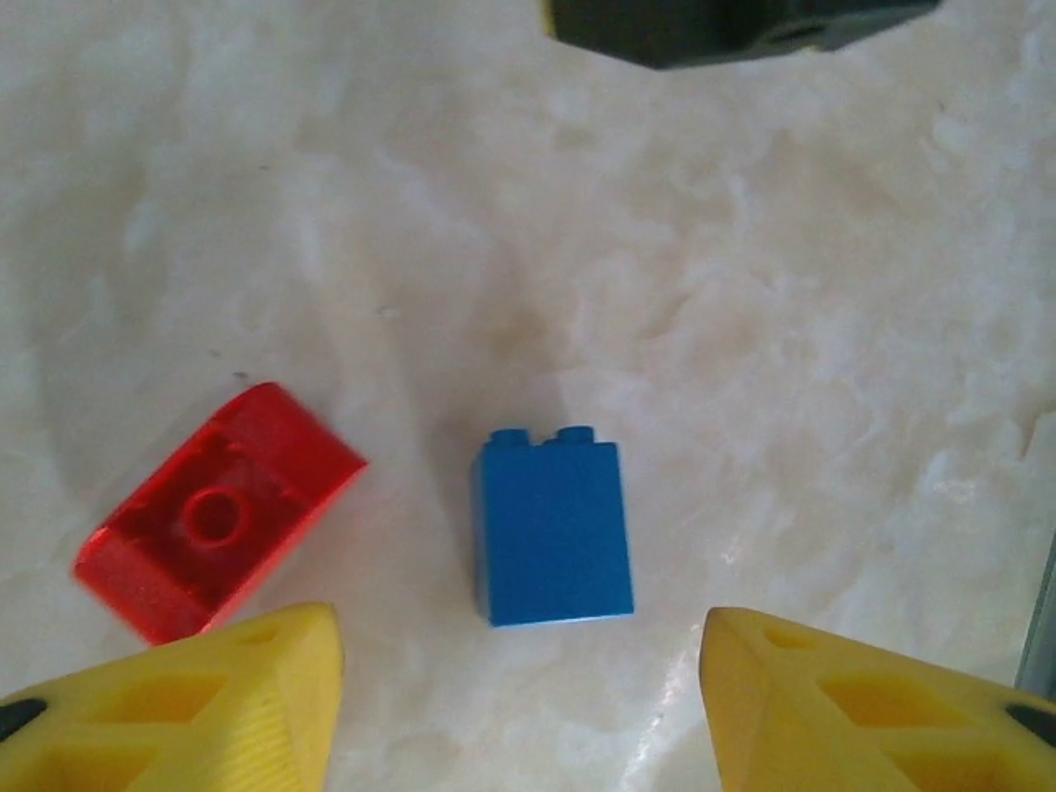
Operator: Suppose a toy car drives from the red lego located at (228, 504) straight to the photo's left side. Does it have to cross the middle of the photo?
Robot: No
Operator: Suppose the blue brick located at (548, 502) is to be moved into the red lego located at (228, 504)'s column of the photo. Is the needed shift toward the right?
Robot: No
